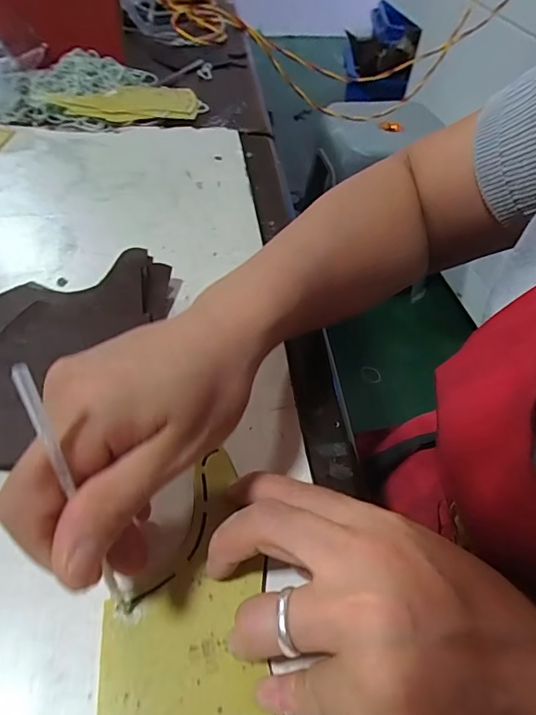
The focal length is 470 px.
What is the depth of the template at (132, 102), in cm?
51.4
